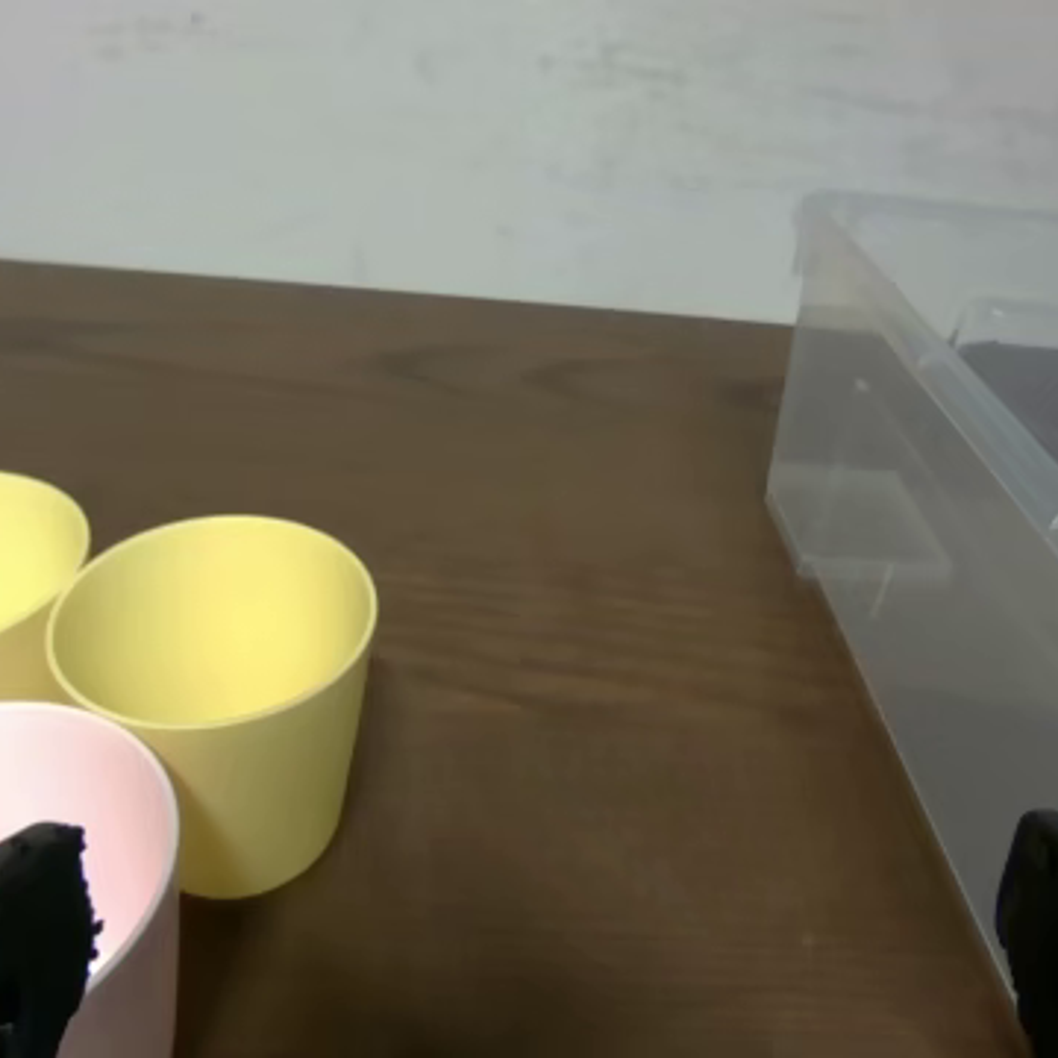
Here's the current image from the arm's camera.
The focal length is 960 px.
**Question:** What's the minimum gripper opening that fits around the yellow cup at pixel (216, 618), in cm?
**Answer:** around 6.3 centimetres

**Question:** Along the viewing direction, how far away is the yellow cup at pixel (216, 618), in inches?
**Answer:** around 10.8 inches

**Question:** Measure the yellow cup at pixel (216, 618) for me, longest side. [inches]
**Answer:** around 3.7 inches

